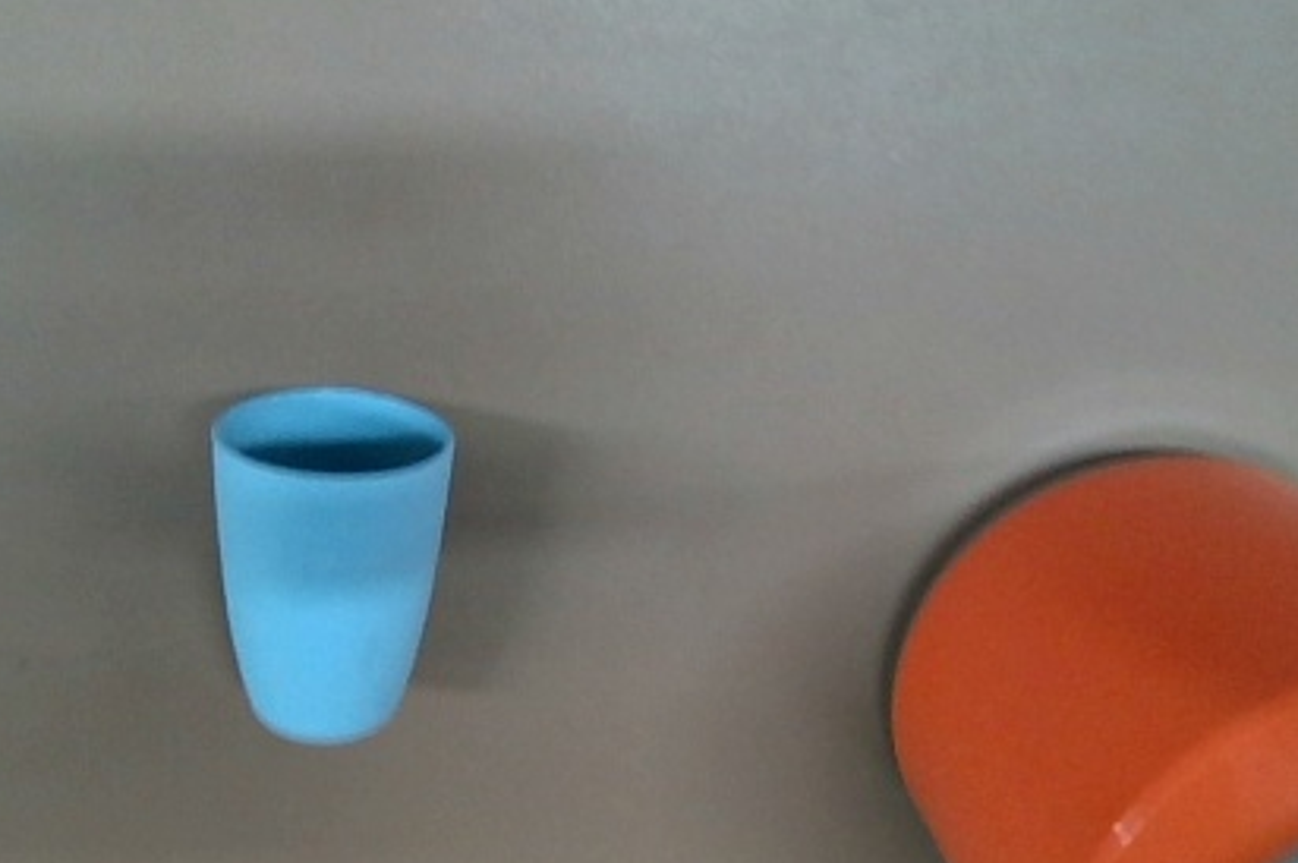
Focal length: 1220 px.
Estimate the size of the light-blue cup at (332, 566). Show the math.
Real span ≈ 12.3 cm
Edges: (332, 388), (332, 741)
Span in the image = 741 - 388 = 353 px
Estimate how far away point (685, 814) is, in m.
0.486
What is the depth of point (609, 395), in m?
0.426
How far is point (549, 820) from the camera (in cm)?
48.7
